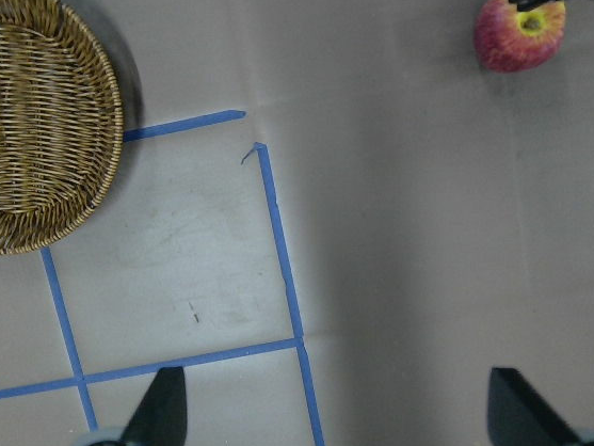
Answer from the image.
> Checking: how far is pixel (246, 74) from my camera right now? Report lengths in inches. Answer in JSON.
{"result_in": 18.4}
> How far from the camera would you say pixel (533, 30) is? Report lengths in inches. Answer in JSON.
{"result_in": 15.9}
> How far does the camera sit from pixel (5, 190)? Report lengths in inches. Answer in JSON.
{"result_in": 18.7}
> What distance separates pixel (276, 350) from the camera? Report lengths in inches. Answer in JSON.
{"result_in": 20.0}
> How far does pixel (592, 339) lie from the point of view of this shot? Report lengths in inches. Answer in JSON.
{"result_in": 20.0}
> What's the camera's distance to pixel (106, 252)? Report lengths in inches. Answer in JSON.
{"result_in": 19.4}
